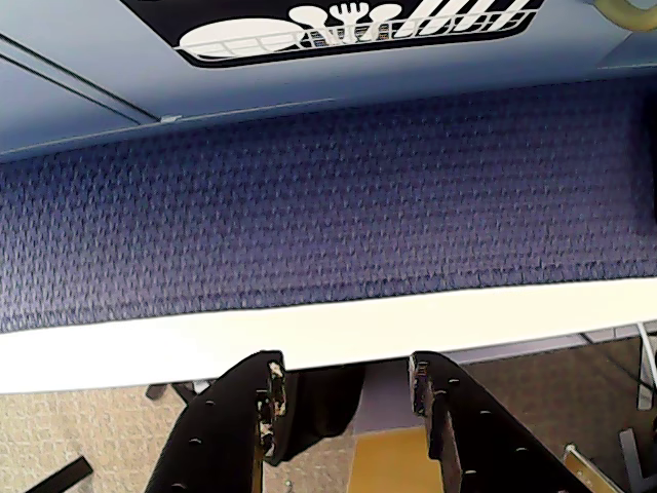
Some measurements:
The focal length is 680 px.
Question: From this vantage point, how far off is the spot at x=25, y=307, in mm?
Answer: 333 millimetres.

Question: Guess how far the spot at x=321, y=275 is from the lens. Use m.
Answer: 0.323 metres.

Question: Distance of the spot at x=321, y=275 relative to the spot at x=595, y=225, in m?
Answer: 0.132 metres.

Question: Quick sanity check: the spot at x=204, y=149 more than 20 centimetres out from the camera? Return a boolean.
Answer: True

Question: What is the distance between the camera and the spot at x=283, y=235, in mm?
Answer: 323 millimetres.

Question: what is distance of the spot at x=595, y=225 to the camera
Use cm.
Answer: 31.4 centimetres.

